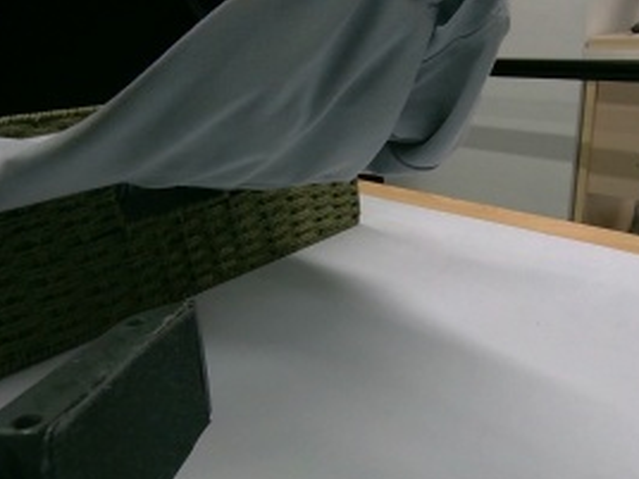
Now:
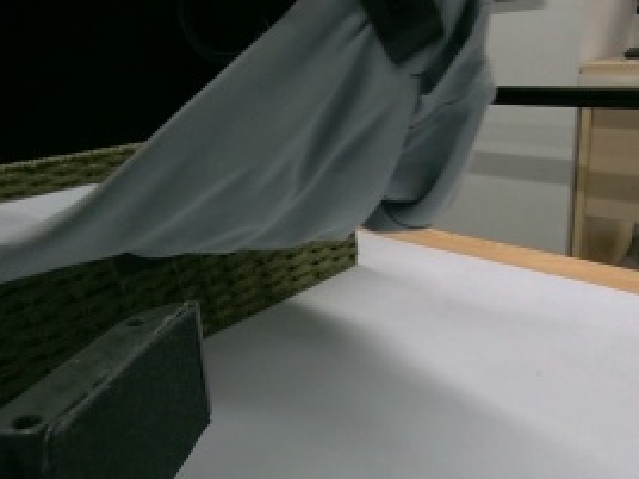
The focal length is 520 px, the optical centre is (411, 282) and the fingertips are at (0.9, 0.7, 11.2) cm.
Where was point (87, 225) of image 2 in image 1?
[95, 144]
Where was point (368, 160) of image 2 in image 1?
[379, 93]
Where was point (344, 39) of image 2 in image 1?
out of view
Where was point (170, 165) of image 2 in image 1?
[183, 83]
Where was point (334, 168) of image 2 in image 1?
[346, 100]
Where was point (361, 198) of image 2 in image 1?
[369, 134]
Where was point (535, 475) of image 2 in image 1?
[537, 415]
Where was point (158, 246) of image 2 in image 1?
[165, 172]
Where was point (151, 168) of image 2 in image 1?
[163, 85]
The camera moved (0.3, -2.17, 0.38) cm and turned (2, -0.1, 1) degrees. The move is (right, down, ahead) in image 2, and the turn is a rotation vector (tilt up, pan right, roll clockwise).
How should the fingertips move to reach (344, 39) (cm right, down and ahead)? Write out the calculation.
In image 1: out of view, so can't triangulate
Estimated depth ≈ 20.8 cm
Right of the camera = (x - centre x) · depth / focal length = (344 - 411) · 20.8 / 520 = -2.7 cm
Down from the camera = (y - centre y) · depth / focal length = (39 - 282) · 20.8 / 520 = -9.7 cm
From the fingertips = (right, down, depth) - fingertips = (-2.7, -9.7, 20.8) - (0.9, 0.7, 11.2) = (-3.6, -10.4, 9.6) cm
Between the fingers? no
